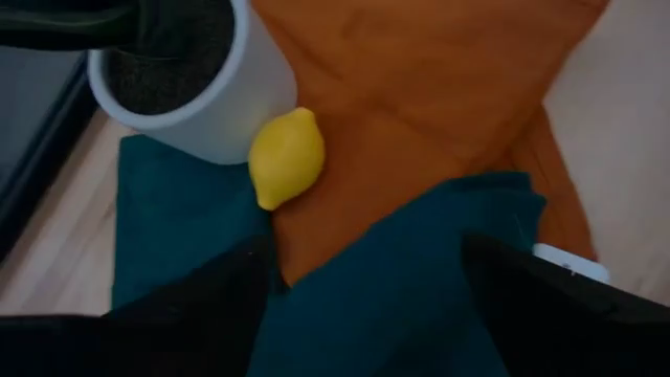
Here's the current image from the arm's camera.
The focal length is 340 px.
For the white pot at (209, 94) versus the yellow lemon in the camera frame, the vertical direction is up.
On the horizontal axis of the image, the yellow lemon is positioned relative to the gripper on the left.
To avoid the white pot at (209, 94), the gripper should sidestep right.
